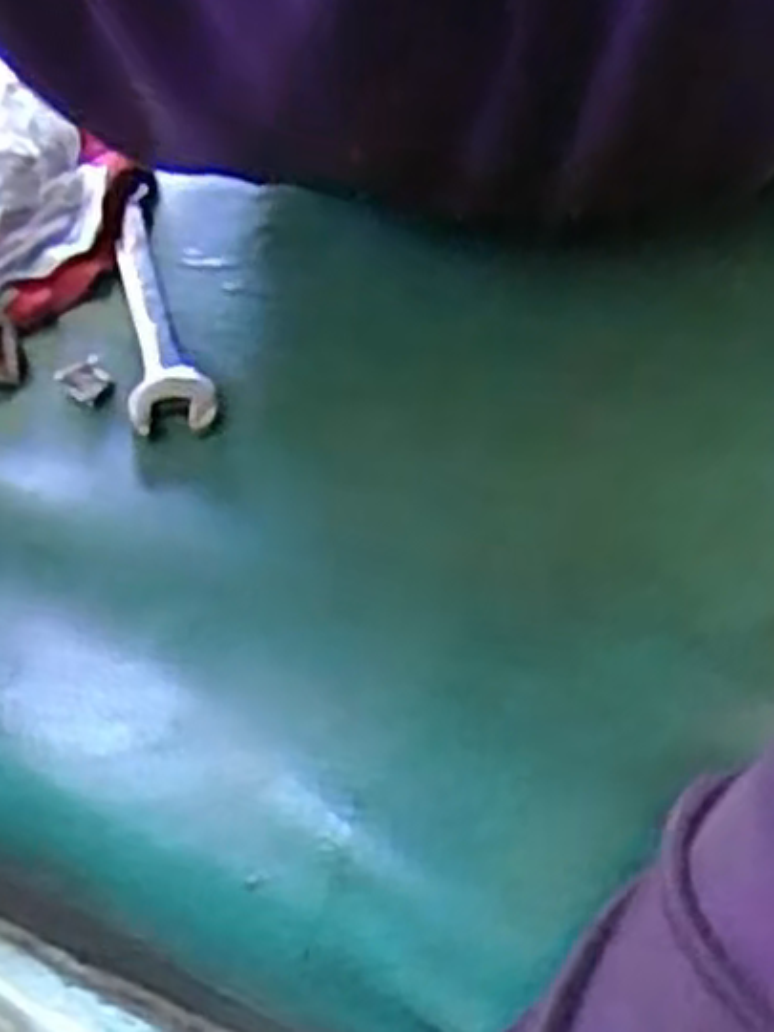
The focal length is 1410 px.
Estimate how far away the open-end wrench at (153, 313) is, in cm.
45.1
